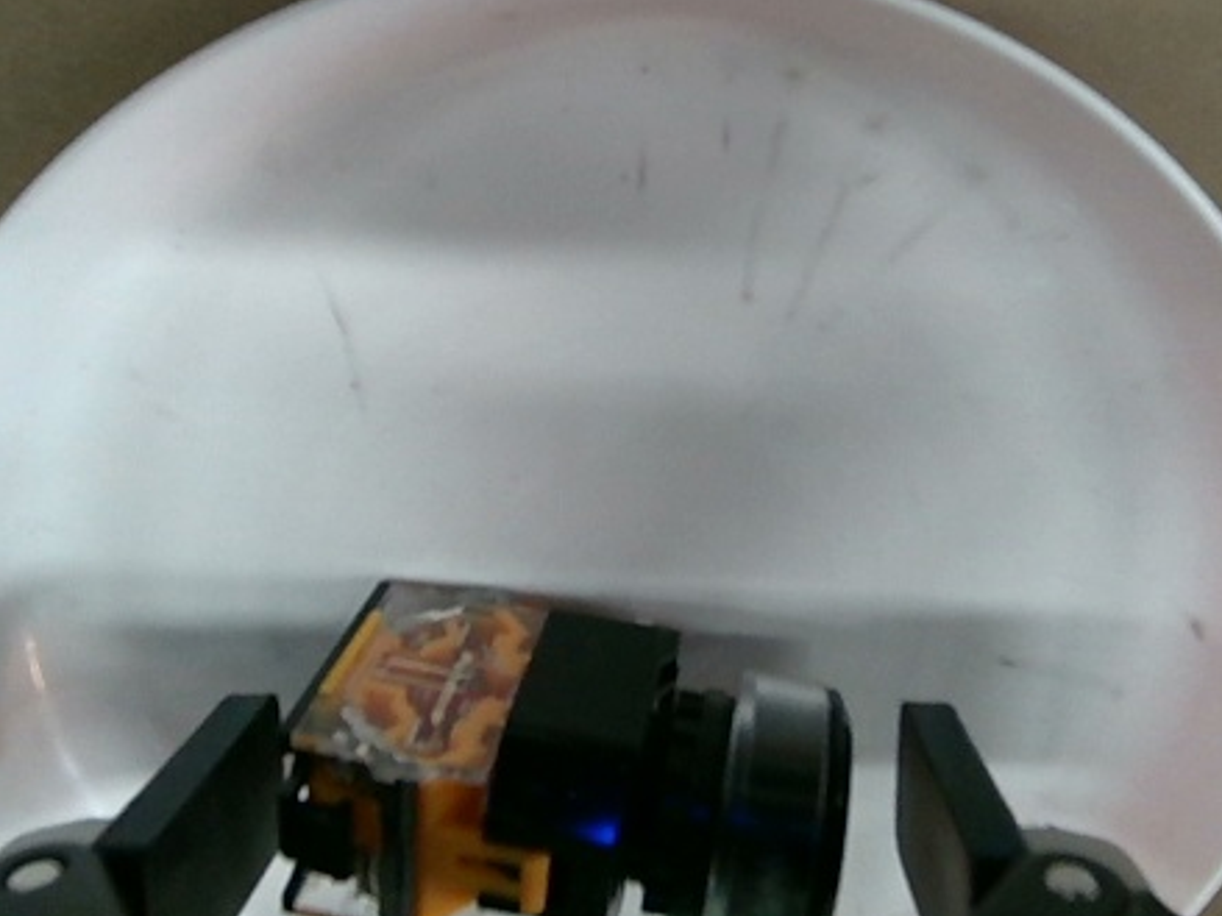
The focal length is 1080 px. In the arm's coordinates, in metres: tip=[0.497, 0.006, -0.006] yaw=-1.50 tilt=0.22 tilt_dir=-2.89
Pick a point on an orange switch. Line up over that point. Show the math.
Orange switch: at (530, 783)
Where the gripper would land: (601, 731)
Offset right in the image ≈ -0.008 m
Offset up in the image ≈ 0.021 m (measured in the arm's xy plane; from this camera angle, the point appears below the landing spot)
Image right, in the arm's axes = (cos(yaw), sin(yaw)) = (cos(-1.50), sin(-1.50)) = (0.071, -0.997)
Image up, in the arm's axes = (-sin(yaw), cos(yaw)) = (0.997, 0.071)
Move = offset right * image right + offset up * image up = -0.008 * (0.071, -0.997) + 0.021 * (0.997, 0.071) = (0.020, 0.009) m
Target = tip + move = (0.497, 0.006) + (0.020, 0.009) = (0.517, 0.015) m
Distance to move = sqrt(0.020^2 + 0.009^2) = 0.022 m
Lined up to begin with (within 0.02 m)? 0.022 >= 0.02, so no
